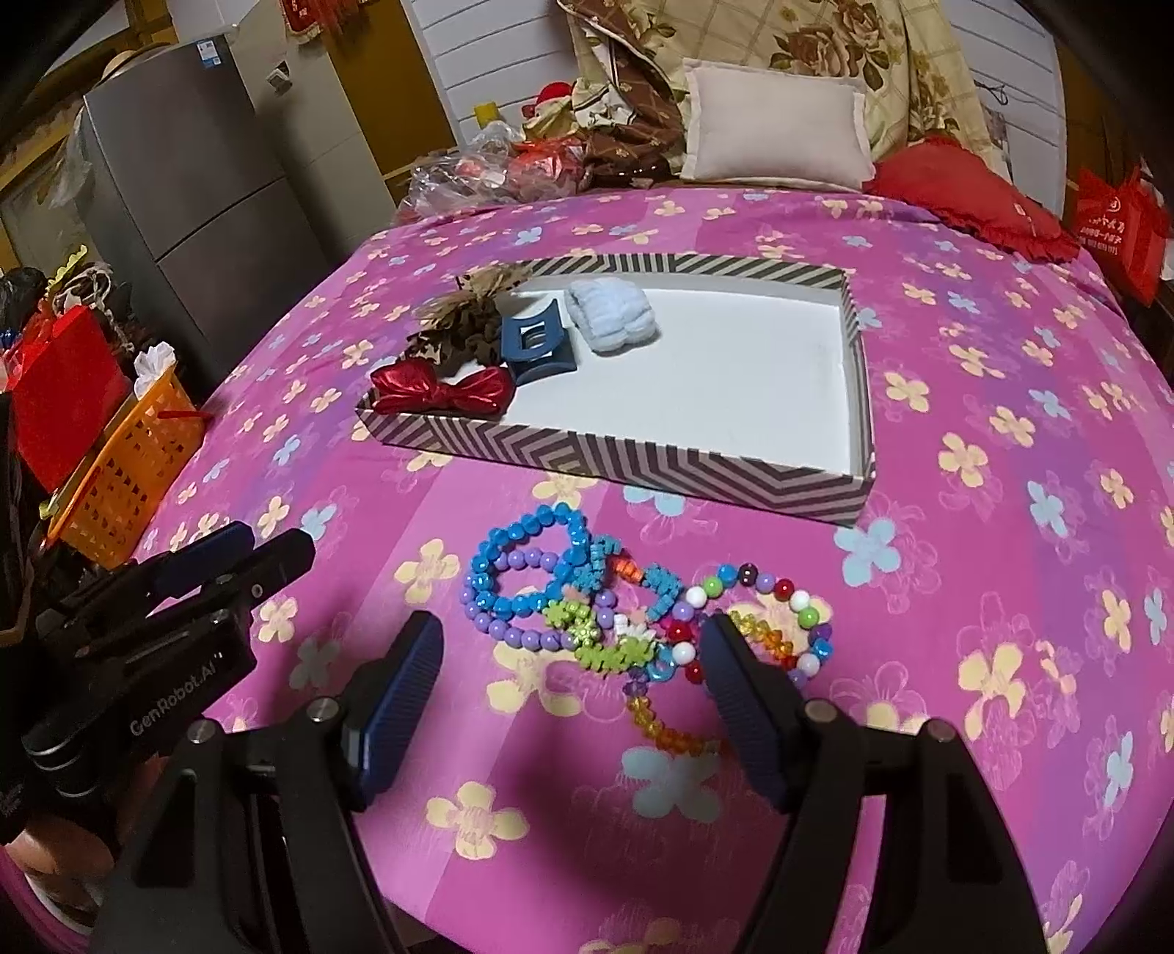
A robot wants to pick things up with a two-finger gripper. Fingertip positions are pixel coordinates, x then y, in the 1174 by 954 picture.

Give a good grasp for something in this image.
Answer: [[564, 310], [661, 318]]

